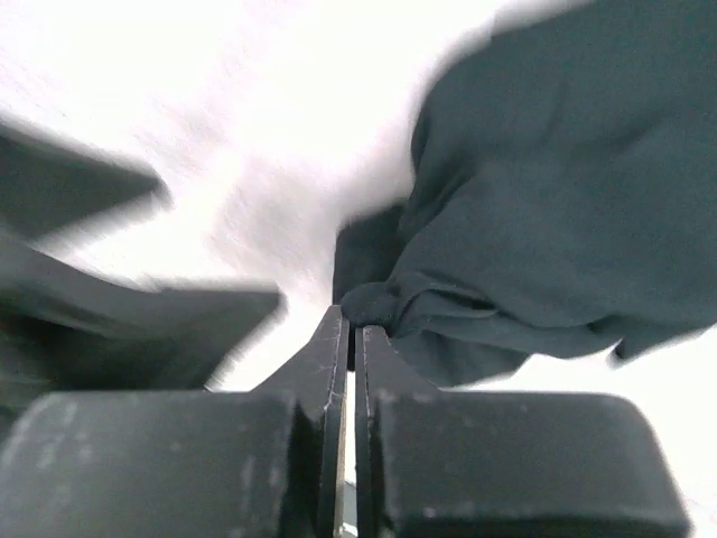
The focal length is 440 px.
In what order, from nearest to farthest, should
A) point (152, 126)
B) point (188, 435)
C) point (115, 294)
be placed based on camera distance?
point (188, 435) → point (115, 294) → point (152, 126)

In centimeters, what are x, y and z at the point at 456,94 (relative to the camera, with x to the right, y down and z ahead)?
(5.9, -10.7, 26.9)

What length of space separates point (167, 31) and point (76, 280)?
0.839 feet

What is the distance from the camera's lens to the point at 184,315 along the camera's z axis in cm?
12.7

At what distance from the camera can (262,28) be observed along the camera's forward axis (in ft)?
0.935

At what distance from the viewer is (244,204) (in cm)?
30.0

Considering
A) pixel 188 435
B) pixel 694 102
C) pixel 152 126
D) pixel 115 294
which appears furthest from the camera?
pixel 152 126

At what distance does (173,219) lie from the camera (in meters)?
0.304

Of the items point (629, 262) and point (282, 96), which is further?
point (282, 96)

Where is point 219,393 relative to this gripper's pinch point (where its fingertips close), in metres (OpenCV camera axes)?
(-0.008, -0.008, -0.115)

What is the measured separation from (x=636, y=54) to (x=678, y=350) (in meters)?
0.193

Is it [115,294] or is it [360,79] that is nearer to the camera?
[115,294]

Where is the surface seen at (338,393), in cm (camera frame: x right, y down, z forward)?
(-0.4, 2.3, 7.9)

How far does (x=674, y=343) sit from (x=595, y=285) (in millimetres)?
95

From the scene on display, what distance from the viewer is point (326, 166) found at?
0.964 ft

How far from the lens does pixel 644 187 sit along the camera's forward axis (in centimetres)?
25.6

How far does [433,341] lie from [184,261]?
0.589ft

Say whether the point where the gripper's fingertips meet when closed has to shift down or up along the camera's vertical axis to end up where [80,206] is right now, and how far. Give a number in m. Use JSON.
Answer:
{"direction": "up", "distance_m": 0.045}

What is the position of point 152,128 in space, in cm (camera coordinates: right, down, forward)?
(-14.1, -9.5, 29.7)

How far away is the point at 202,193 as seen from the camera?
0.986ft

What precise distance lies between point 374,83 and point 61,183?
0.627 ft

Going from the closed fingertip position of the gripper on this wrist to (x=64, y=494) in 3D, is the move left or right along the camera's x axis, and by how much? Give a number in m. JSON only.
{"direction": "left", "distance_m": 0.017}

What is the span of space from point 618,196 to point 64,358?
0.918ft

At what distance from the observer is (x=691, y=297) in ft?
0.836

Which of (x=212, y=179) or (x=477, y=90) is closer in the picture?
(x=477, y=90)

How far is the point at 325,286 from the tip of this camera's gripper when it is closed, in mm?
156

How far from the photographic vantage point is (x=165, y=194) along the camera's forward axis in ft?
0.991
